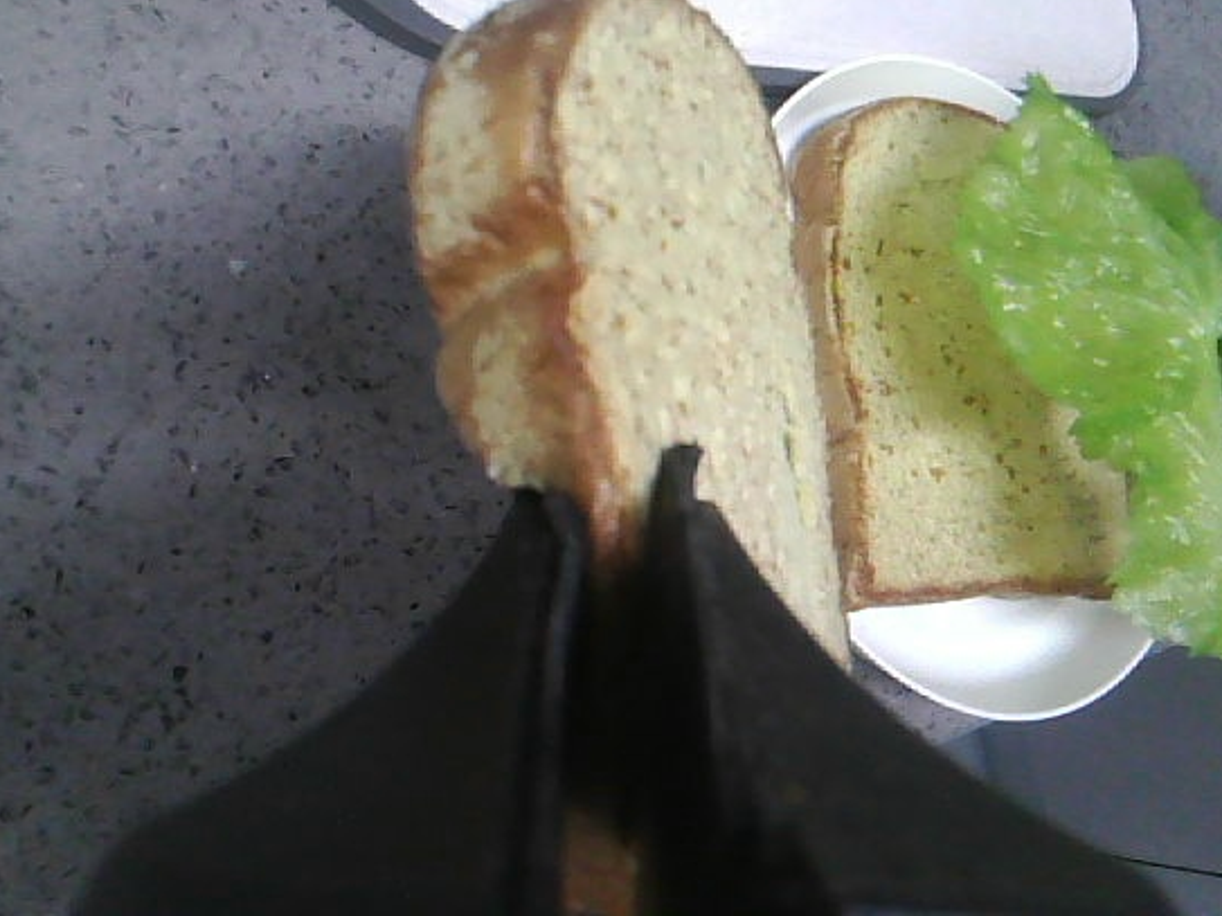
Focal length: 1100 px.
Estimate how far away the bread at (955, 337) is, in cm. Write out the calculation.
Real span ≈ 13.7 cm
Edge pixels: (923, 103), (990, 593)
Span in the image = √((990 − 923)² + (593 − 103)²) = 495 px
Distance from the camera = focal length × real span ÷ span in the image = 1100 × 13.7 ÷ 495 = 30.4 cm
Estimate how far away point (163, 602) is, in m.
0.202
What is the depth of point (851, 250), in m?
0.285
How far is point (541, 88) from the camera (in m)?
0.124
